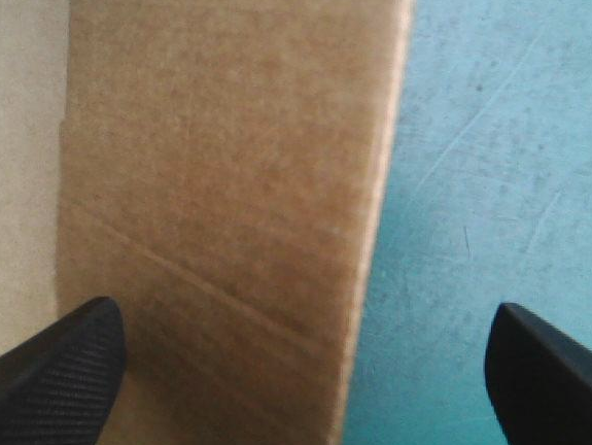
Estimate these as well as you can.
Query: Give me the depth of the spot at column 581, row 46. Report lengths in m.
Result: Somewhere near 0.182 m.
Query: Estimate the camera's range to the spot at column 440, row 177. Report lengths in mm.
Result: Somewhere near 189 mm.
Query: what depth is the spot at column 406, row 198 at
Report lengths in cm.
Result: Close to 19.1 cm.
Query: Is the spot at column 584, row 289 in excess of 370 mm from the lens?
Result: no
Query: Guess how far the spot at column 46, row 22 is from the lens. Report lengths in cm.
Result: It's roughly 17.9 cm from the lens.
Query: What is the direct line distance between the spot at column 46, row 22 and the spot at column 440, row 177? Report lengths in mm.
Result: roughly 152 mm
